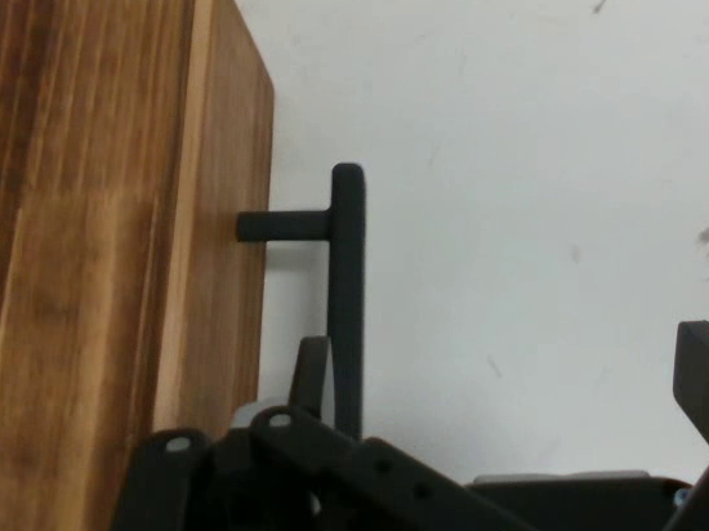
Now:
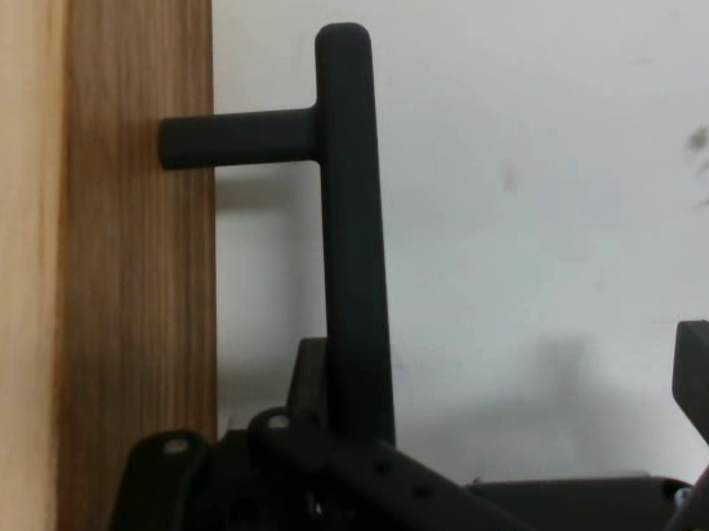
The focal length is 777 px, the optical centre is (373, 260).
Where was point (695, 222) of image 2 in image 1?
[701, 291]
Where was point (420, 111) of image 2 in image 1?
[514, 205]
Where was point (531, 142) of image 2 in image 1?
[590, 230]
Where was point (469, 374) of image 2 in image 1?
[542, 383]
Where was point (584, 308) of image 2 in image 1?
[623, 344]
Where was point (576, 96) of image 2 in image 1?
[622, 201]
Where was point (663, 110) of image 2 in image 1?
[682, 215]
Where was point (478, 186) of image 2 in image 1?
[553, 258]
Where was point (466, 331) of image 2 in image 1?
[541, 355]
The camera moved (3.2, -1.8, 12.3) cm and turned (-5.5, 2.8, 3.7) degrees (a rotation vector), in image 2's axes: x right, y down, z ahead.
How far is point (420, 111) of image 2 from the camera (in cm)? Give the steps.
Same point in image 1: (514, 205)
Lens distortion: small
With the camera's turn undone = (514, 205) rotated by (5.5, -2.8, -3.7) degrees = (470, 122)
Disparity in x = 470 - 420 = 50 px
Pixels from centre = 470 - 373 = 97 px
Depth = (focal length × move right - pixels from centre × move ahead) / disparity = (777 × 3.2 - 97 × 12.3) / 50 = (2486.4 - 1193.1) / 50 = 1293.3 / 50 = 25.9 cm
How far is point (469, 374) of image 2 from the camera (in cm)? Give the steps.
Same point in image 1: (542, 383)
Lens distortion: small
With the camera's turn undone = (542, 383) rotated by (5.5, -2.8, -3.7) degrees = (506, 297)
Disparity in y = 297 - 374 = -77 px
Pixels from centre = 297 - 260 = 37 px
Depth = (focal length × move down - pixels from centre × move ahead) / disparity = (777 × (-1.8) - 37 × 12.3) / (-77) = (-1398.6 - 455.1) / (-77) = -1853.7 / (-77) = 24.1 cm
